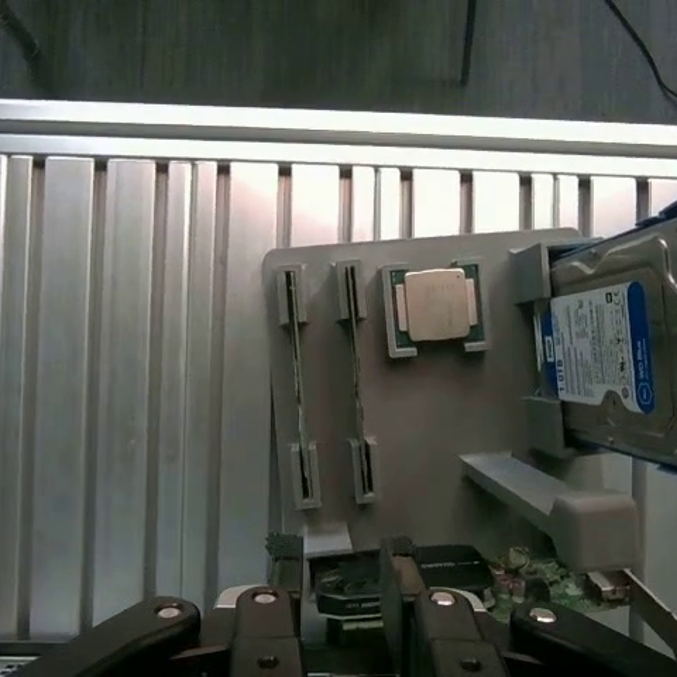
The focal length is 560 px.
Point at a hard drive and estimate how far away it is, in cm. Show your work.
Pixel: (646, 334)
Opposite edges: (649, 226), (651, 459)
Size in the image = √((651 − 649)² + (459 − 226)²) = 233 px
Actual size ≈ 10.2 cm
Depth = focal length × actual size / size in the image = 560 × 10.2 / 233 = 24.5 cm
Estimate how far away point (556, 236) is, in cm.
36.0
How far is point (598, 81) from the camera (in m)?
1.268
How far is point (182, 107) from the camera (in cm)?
36.0
